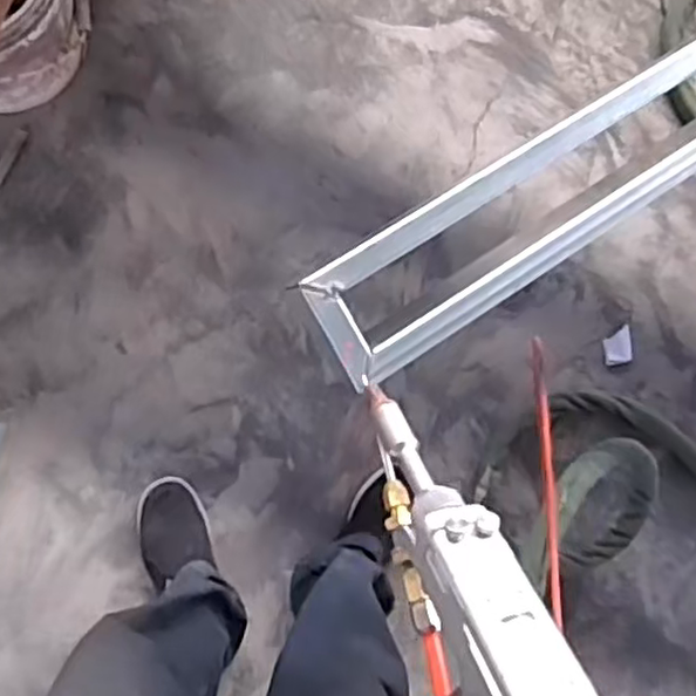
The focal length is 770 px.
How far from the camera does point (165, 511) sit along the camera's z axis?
1.271 meters

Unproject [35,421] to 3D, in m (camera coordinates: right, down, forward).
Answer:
(-0.495, 0.104, 1.250)

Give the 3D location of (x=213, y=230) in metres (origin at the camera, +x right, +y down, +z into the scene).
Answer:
(-0.230, -0.211, 1.302)

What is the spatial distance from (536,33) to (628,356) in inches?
24.42

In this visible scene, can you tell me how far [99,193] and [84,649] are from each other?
0.702 metres

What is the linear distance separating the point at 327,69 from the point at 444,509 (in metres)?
1.077

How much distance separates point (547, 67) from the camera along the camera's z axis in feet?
4.479

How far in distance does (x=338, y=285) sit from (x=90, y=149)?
91.2cm

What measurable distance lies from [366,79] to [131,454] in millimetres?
746

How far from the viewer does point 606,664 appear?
1.470 meters

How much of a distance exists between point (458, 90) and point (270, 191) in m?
0.390

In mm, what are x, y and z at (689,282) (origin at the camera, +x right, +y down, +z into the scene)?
(647, -135, 1456)

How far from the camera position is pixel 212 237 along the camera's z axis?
4.274ft

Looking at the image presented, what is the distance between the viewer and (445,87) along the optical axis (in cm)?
133.3

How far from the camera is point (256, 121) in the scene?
1.286 metres

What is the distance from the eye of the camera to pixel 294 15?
126.3cm

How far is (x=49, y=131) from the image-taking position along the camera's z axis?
122.4 centimetres

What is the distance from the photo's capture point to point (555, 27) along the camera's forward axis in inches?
53.42
